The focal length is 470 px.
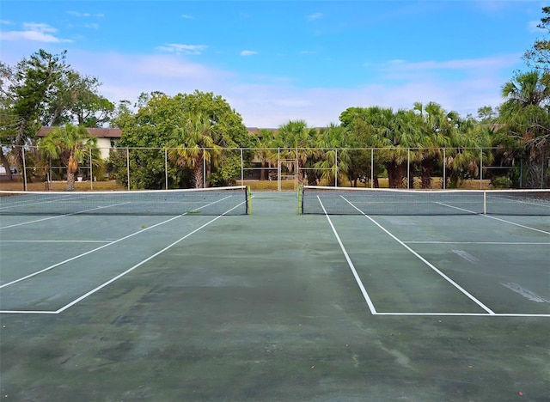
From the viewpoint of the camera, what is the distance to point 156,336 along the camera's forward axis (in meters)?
5.44

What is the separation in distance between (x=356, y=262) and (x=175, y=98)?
34943mm

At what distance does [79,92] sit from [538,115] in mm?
52655

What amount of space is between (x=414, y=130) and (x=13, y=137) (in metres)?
41.7

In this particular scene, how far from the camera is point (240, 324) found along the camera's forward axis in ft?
19.3

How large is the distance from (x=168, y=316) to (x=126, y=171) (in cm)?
3273

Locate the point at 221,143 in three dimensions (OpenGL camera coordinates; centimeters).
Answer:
(-419, 453, -3681)

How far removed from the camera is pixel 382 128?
1417 inches

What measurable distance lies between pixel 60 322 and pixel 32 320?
1.32 feet

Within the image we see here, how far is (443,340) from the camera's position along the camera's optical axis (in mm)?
5289

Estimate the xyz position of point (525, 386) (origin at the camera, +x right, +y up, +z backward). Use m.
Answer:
(2.21, -1.63, -4.16)

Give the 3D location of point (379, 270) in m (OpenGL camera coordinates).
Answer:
(1.98, -1.31, -8.94)

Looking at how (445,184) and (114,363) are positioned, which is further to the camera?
(445,184)

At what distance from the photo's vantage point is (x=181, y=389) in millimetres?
4117

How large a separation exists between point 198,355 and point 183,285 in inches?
119

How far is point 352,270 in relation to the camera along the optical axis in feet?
29.2

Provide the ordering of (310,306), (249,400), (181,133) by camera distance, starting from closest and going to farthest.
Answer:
(249,400), (310,306), (181,133)

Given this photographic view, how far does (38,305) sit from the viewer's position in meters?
6.70

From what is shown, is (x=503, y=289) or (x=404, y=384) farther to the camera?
(x=503, y=289)

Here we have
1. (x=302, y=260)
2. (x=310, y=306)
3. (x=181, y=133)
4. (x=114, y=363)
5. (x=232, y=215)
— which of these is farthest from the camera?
(x=181, y=133)

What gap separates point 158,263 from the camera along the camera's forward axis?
9602 mm

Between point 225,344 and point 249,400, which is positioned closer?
point 249,400

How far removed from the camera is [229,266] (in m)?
9.27
